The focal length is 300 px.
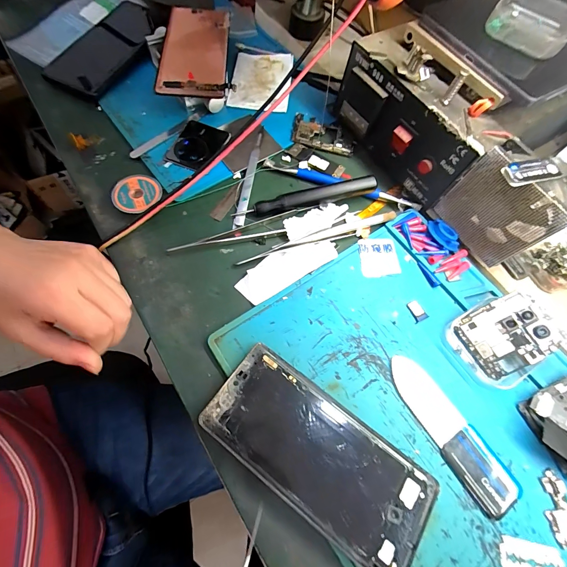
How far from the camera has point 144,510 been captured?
39.5cm

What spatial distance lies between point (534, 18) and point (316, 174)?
222mm

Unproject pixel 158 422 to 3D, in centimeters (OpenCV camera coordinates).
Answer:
(-17.0, 18.8, 39.7)

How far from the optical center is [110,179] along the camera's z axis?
29.3 cm

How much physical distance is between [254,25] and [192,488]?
0.634 meters

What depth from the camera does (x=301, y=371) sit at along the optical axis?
0.798ft

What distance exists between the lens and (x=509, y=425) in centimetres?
24.7

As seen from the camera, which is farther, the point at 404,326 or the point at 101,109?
the point at 101,109

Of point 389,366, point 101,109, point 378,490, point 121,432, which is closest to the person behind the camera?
point 378,490

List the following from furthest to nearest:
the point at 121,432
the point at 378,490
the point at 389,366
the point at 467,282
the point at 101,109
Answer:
the point at 121,432, the point at 101,109, the point at 467,282, the point at 389,366, the point at 378,490

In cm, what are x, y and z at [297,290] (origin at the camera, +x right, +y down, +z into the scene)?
(1.2, 0.7, 27.1)

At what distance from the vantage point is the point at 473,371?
0.259 meters

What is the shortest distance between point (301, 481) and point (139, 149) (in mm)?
337

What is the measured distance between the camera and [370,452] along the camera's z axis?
0.220 m

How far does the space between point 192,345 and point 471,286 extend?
259 millimetres

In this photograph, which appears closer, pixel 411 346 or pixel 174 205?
pixel 411 346

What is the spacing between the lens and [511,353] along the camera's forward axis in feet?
0.839

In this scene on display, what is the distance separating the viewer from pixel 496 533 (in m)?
0.216

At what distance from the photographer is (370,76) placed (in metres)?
0.290

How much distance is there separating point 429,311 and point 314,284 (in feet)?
0.347

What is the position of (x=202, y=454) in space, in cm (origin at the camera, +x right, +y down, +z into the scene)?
(-10.8, 22.5, 39.1)

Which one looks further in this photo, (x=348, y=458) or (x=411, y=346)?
(x=411, y=346)

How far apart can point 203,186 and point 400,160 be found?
202 mm
